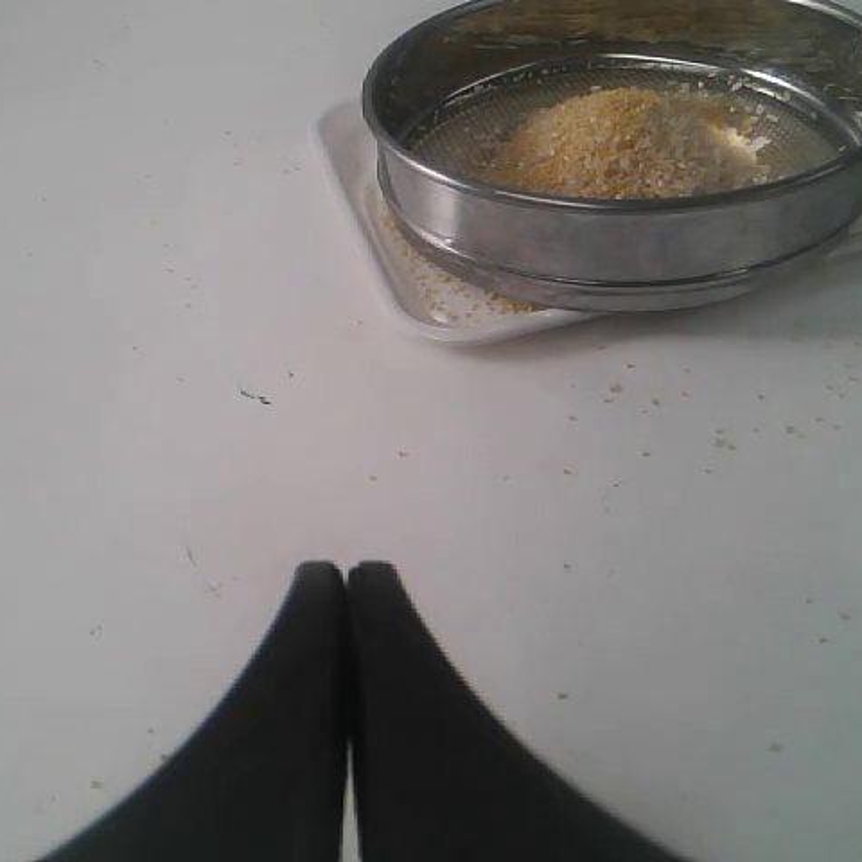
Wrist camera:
If the wrist camera were remounted upside down, on which side of the gripper would the sieve show up in its photos, right or left?
left

If a spotlight crossed the photo starting at the right edge, would it light the sieve before or after lighting the centre?
before

